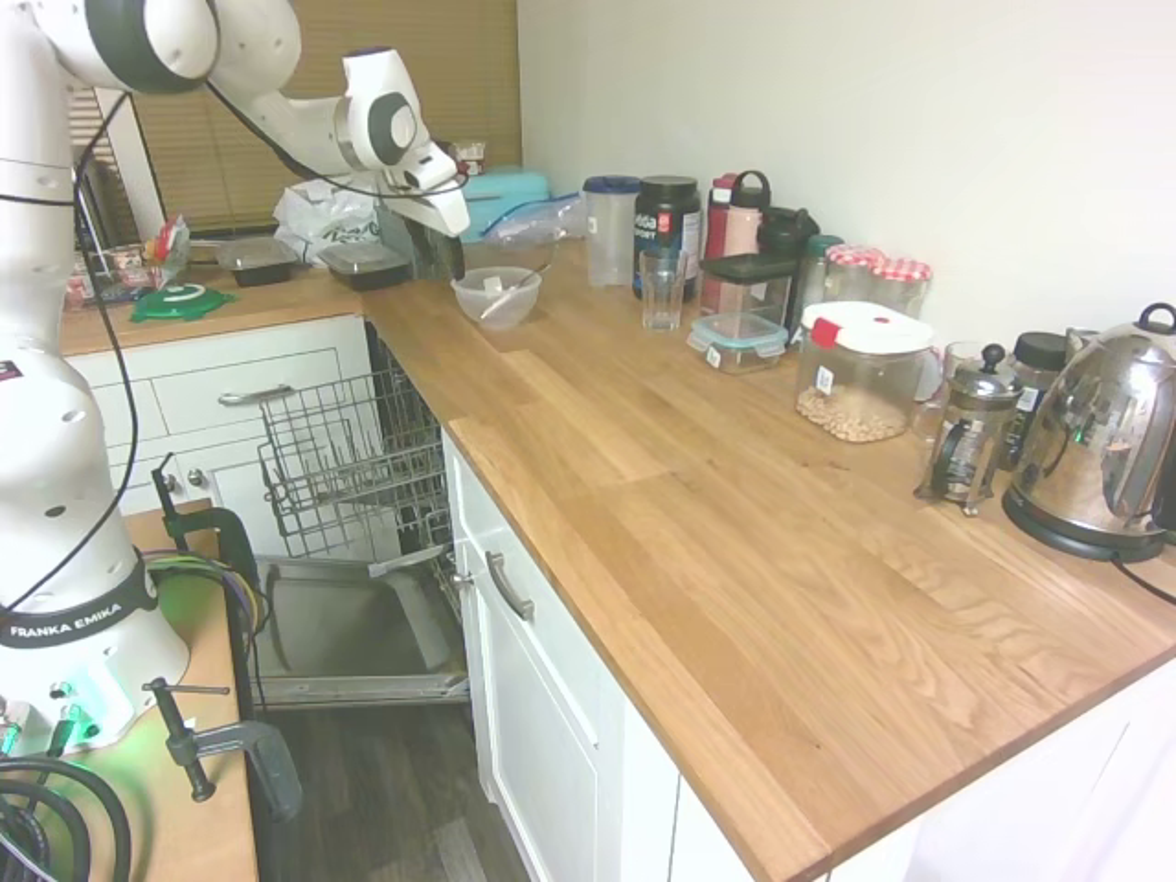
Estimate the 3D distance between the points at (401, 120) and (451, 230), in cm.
16.8
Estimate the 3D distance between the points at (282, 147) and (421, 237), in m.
0.291
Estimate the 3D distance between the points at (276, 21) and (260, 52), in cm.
3.4
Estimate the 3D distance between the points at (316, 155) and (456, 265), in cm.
27.5
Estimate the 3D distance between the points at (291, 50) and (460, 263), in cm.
44.9
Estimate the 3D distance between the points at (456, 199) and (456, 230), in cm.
4.5
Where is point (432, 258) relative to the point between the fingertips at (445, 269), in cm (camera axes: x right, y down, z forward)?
-2.6, -2.4, 2.0
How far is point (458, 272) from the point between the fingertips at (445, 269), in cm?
5.2
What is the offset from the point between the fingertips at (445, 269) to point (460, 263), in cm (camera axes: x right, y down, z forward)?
3.3, 0.3, -4.8
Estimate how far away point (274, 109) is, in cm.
88.8
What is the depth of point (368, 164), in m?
0.941
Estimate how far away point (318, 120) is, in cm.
91.9
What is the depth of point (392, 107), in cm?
92.4
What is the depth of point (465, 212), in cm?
106.5
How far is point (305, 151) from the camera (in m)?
0.938
